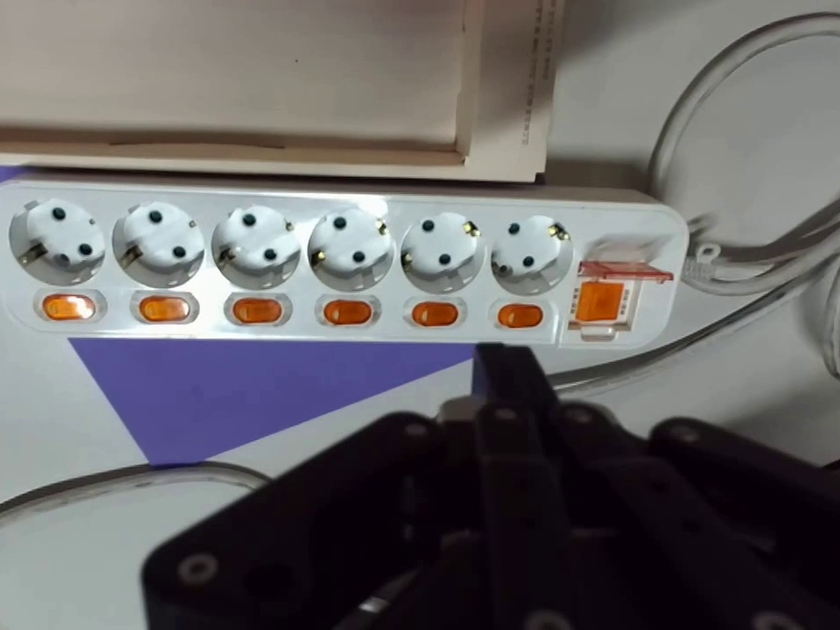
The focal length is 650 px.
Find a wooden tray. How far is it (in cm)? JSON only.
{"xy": [509, 83], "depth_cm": 28.0}
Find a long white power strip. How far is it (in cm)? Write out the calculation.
Pixel: (304, 283)
Endpoints: (331, 340), (334, 191)
Size in the image = √((334 - 331)² + (340 - 191)²) = 149 px
True size ≈ 7.2 cm
Distance from the camera = focal length × true size / size in the image = 650 × 7.2 / 149 = 31.4 cm
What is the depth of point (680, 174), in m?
0.34
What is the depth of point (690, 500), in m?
0.09
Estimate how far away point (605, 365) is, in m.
0.38
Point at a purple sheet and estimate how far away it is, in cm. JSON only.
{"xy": [245, 391], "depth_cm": 36.1}
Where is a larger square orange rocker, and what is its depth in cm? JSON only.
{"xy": [598, 302], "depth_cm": 31.7}
